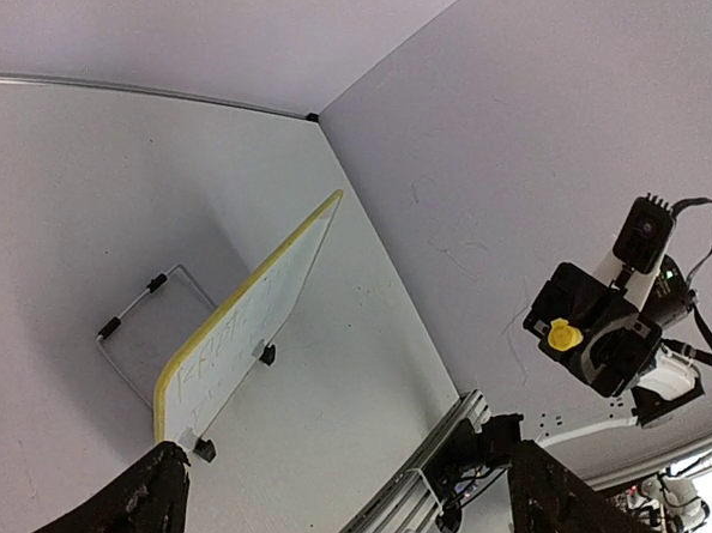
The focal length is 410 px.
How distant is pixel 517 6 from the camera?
0.680 metres

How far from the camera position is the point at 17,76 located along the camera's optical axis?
0.390m

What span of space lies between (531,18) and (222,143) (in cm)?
65.4

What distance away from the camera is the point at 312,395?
54.4 cm

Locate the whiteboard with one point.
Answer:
(278, 290)

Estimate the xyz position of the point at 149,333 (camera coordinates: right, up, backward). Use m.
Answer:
(-0.228, -0.075, -0.408)

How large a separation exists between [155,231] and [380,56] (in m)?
0.657

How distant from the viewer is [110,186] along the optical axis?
445mm

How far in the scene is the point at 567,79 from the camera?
65.7 cm

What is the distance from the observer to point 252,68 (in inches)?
27.24

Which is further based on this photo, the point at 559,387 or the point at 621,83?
the point at 559,387

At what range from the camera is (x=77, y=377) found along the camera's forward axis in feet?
1.062

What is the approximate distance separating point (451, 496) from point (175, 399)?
0.587 m

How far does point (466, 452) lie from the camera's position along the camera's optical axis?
65.5cm

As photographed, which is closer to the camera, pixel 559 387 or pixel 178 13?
pixel 178 13

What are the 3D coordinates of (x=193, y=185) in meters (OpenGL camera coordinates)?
(-0.237, 0.118, -0.556)

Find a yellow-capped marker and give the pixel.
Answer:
(562, 333)

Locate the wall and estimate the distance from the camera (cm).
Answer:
(494, 122), 75.2 cm

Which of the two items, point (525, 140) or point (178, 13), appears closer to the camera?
point (178, 13)

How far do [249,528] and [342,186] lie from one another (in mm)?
683

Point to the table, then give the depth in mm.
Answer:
(74, 194), 401 mm
